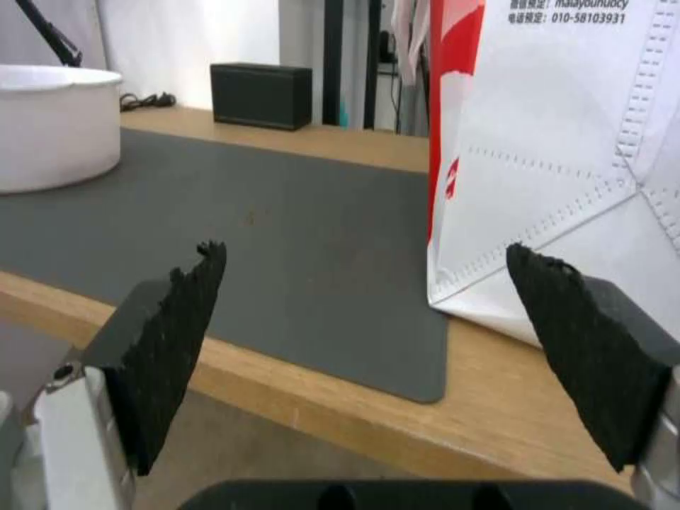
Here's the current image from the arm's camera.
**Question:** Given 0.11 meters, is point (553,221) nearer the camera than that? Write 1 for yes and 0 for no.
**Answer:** 0

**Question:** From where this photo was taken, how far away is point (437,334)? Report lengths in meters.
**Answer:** About 0.238 meters.

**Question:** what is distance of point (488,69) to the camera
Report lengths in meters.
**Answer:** Its depth is about 0.205 meters.

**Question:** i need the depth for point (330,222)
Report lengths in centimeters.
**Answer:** I'd say 38.0 centimeters.

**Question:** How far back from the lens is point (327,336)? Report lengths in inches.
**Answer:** The depth is 9.2 inches.

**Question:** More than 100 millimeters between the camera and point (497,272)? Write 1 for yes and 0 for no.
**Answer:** 1

